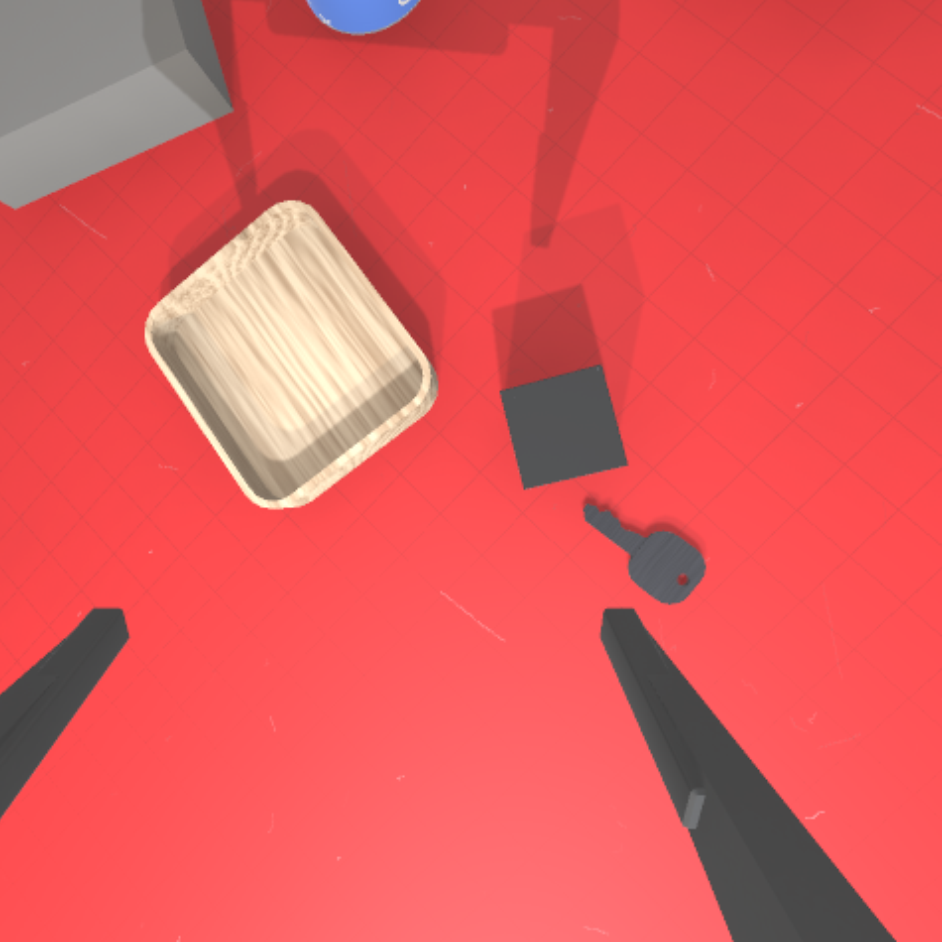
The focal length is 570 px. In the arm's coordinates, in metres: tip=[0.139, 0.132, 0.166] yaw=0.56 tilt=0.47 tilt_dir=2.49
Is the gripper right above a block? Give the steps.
Block: at (66, 84)
Spot straight below the gripper: (445, 555)
Gap right in the image ≈ -0.136 m
Gap up in the image ≈ 0.174 m
Image right, in the arm's axes = (cos(yaw), sin(yaw)) = (cos(0.56), sin(0.56)) = (0.847, 0.531)
Image up, in the arm's axes = (-sin(yaw), cos(yaw)) = (-0.531, 0.847)
Move = gap right × image right + gap up × image up = -0.136 × (0.847, 0.531) + 0.174 × (-0.531, 0.847) = (-0.208, 0.075) m
Goal = tip + move = (0.139, 0.132) + (-0.208, 0.075) = (-0.069, 0.207) m
Distance to move = √((-0.208)² + 0.075²) = 0.221 m
Lined up (within 0.02 m)? 0.221 ≥ 0.02, so no
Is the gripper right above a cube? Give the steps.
Cube: at (564, 427)
Spot straight below the gripper: (445, 555)
Gap right in the image ≈ 0.042 m
Gap up in the image ≈ 0.044 m
Image right, in the arm's axes = (cos(yaw), sin(yaw)) = (cos(0.56), sin(0.56)) = (0.847, 0.531)
Image up, in the arm's axes = (-sin(yaw), cos(yaw)) = (-0.531, 0.847)
Move = gap right × image right + gap up × image up = 0.042 × (0.847, 0.531) + 0.044 × (-0.531, 0.847) = (0.012, 0.060) m
Goal = tip + move = (0.139, 0.132) + (0.012, 0.060) = (0.151, 0.192) m
Distance to move = √(0.012² + 0.060²) = 0.061 m
Lined up (within 0.02 m)? 0.061 ≥ 0.02, so no
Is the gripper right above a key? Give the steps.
Key: at (653, 558)
Spot straight below the gripper: (445, 555)
Gap right in the image ≈ 0.072 m
Gap up in the image ≈ 0.001 m
Image right, in the arm's axes = (cos(yaw), sin(yaw)) = (cos(0.56), sin(0.56)) = (0.847, 0.531)
Image up, in the arm's axes = (-sin(yaw), cos(yaw)) = (-0.531, 0.847)
Move = gap right × image right + gap up × image up = 0.072 × (0.847, 0.531) + 0.001 × (-0.531, 0.847) = (0.060, 0.039) m
Goal = tip + move = (0.139, 0.132) + (0.060, 0.039) = (0.199, 0.171) m
Distance to move = √(0.060² + 0.039²) = 0.072 m
Lined up (within 0.02 m)? 0.072 ≥ 0.02, so no
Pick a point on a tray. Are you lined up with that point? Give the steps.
Tray: at (288, 357)
Spot straight below the gripper: (445, 555)
Gap right in the image ≈ -0.061 m
Gap up in the image ≈ 0.076 m
Image right, in the arm's axes = (cos(yaw), sin(yaw)) = (cos(0.56), sin(0.56)) = (0.847, 0.531)
Image up, in the arm's axes = (-sin(yaw), cos(yaw)) = (-0.531, 0.847)
Move = gap right × image right + gap up × image up = -0.061 × (0.847, 0.531) + 0.076 × (-0.531, 0.847) = (-0.092, 0.032) m
Goal = tip + move = (0.139, 0.132) + (-0.092, 0.032) = (0.047, 0.164) m
Distance to move = √((-0.092)² + 0.032²) = 0.097 m
Lined up (within 0.02 m)? 0.097 ≥ 0.02, so no
